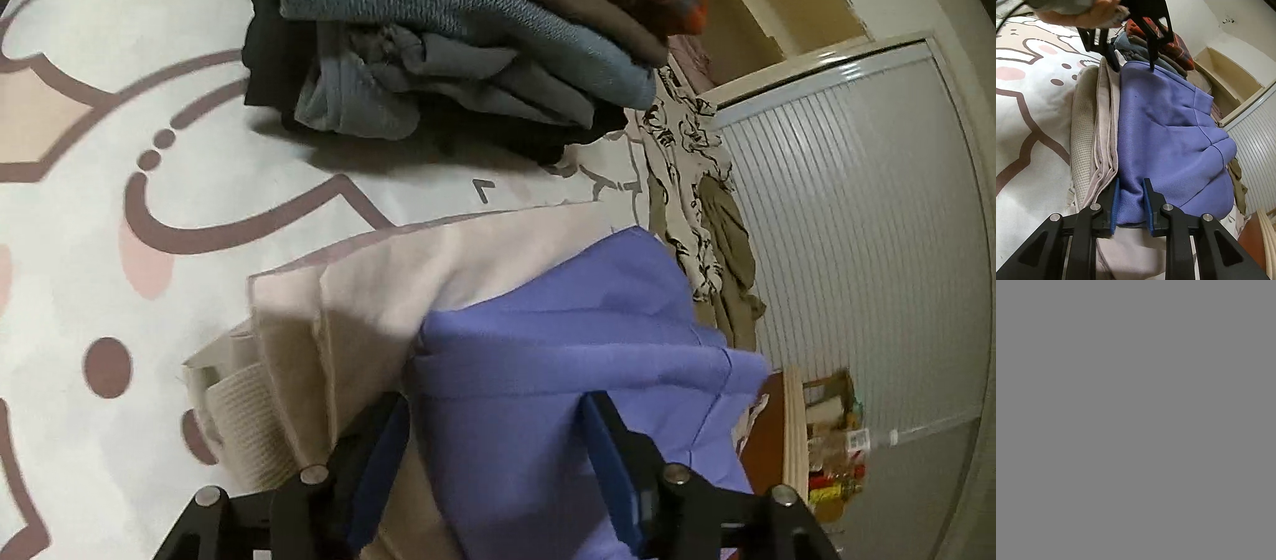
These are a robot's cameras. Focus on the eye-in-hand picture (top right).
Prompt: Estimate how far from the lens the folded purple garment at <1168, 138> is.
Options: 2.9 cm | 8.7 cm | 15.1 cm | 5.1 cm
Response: 15.1 cm

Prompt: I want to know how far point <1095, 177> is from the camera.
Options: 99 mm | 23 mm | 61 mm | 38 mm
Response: 99 mm

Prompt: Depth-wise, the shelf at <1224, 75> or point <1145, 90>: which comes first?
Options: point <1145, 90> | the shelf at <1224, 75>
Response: point <1145, 90>

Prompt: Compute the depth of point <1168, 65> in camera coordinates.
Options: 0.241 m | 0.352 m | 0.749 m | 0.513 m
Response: 0.352 m

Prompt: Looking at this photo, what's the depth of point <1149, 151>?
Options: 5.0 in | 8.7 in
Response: 5.0 in

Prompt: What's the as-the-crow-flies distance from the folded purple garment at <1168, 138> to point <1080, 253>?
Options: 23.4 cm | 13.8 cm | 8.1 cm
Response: 13.8 cm

